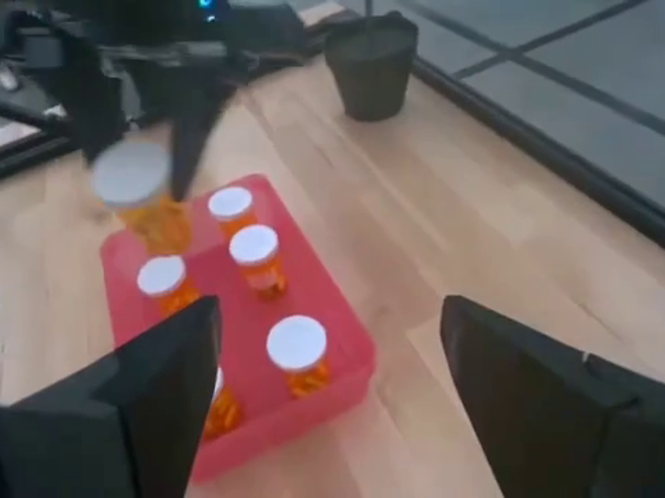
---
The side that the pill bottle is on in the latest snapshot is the left.
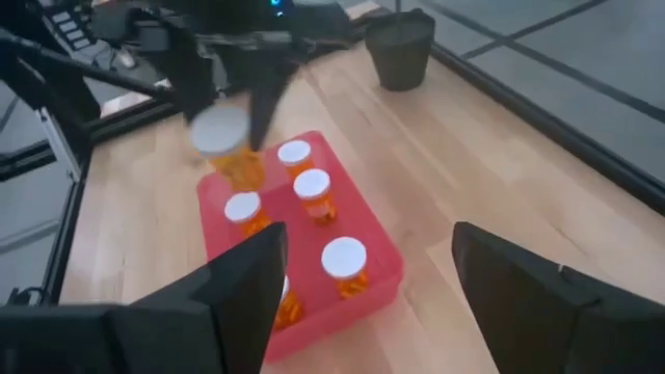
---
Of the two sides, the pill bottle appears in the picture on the left.
